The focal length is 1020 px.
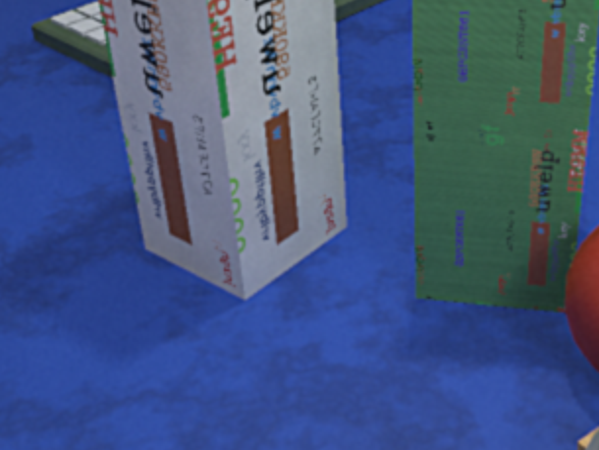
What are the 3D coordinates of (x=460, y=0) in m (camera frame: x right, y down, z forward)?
(0.057, -0.080, 0.360)

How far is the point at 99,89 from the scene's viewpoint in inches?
24.80

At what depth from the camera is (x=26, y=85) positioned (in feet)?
2.10

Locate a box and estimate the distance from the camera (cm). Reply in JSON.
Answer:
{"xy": [217, 12], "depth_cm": 37.9}

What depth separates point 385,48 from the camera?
0.66m

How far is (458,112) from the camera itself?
1.266 ft

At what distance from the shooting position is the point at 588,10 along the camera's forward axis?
13.74 inches

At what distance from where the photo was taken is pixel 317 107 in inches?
17.42

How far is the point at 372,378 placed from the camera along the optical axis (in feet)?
1.33

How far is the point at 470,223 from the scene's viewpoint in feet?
1.36
